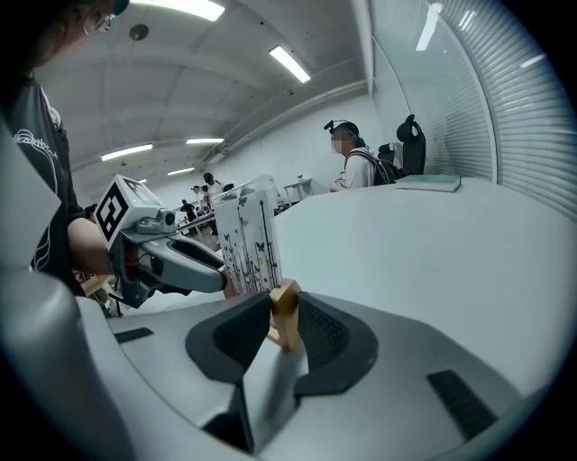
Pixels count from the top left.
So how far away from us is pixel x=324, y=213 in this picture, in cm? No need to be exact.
The depth is 48 centimetres.
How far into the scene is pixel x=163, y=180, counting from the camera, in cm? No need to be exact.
Maybe 464 centimetres.
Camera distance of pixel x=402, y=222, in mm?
247 millimetres from the camera.
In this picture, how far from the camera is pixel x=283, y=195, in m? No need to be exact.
I'd estimate 4.90 metres.
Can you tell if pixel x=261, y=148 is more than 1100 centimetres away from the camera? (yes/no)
No.
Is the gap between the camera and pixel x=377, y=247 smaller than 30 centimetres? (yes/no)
Yes.
